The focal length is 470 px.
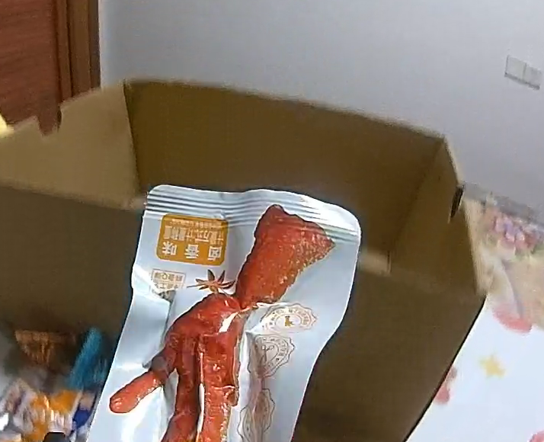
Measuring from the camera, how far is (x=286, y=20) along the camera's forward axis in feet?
6.52

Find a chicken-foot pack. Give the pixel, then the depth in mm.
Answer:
(196, 429), 104 mm

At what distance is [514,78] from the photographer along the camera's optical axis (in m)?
1.80

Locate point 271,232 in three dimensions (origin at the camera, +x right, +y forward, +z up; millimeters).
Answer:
(0, 145, -4)

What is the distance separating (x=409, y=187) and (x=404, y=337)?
0.771ft

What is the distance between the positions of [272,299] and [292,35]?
206.6cm

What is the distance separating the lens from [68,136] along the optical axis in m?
0.36

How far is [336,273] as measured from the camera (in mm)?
141

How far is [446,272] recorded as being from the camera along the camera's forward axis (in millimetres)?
255

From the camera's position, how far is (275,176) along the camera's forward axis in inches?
17.52

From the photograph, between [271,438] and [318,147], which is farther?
[318,147]

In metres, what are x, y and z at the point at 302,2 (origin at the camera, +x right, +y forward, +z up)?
(0.182, 1.927, 0.969)

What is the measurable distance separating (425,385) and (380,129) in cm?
24.7

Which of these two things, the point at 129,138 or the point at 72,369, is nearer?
the point at 72,369

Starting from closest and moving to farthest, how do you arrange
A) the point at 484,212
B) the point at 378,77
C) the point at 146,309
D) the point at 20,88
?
the point at 146,309
the point at 20,88
the point at 484,212
the point at 378,77

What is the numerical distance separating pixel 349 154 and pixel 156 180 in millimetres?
199

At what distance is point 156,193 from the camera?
155 mm

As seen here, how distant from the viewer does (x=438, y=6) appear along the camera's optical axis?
5.820 ft
